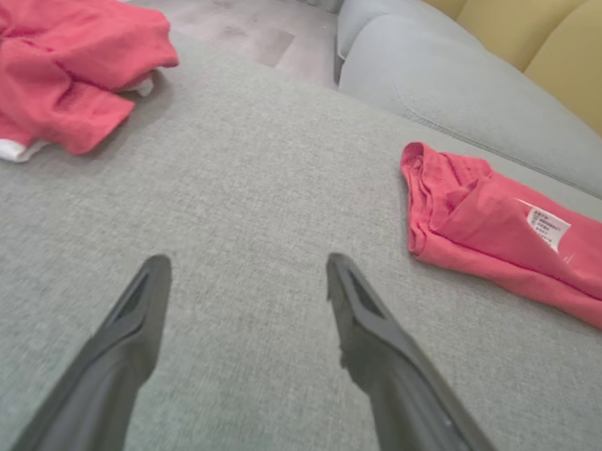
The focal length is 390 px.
How far away does the surface at (385,47) sit from the point where this was shot? Reply in plain English.
Measured from the camera, the surface at (385,47) is 1013mm away.

How far away does the garment at (504,242) sit from the point where this was shot? Reply in plain English.
Measured from the camera, the garment at (504,242) is 223mm away.

How far away does the surface at (272,228) sit from the point where this was shot? Reply in plain English.
Measured from the camera, the surface at (272,228) is 198mm away.

How far away does the surface at (101,356) sit from the point where this was shot? Reply in plain English.
Measured from the camera, the surface at (101,356) is 69mm away.

How far away does the surface at (253,246) sit from the point where this was shot? Reply in plain English.
Measured from the camera, the surface at (253,246) is 184mm away.

How far away does the surface at (384,234) sit from the point where this was shot? Reply in plain English.
Measured from the camera, the surface at (384,234) is 226mm away.

camera to the surface at (257,16) distance pls
Reply in plain English.
The depth of the surface at (257,16) is 2315mm.

Give me the range from the camera to the surface at (126,64). Reply in plain English.
From the look of it, the surface at (126,64) is 206mm from the camera.

